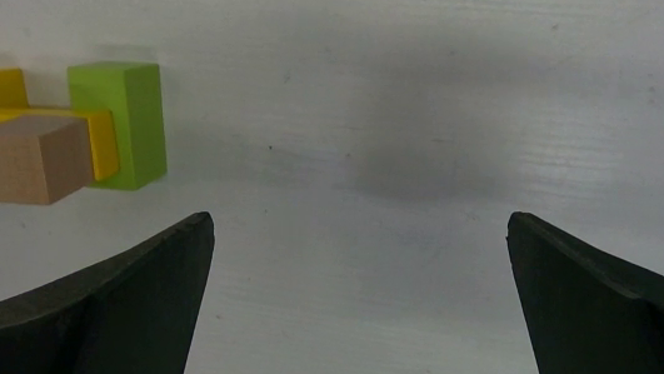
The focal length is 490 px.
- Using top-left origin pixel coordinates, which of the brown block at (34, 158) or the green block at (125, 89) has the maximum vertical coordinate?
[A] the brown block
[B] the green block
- [A]
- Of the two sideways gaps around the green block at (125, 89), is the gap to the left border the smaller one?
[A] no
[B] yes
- [B]
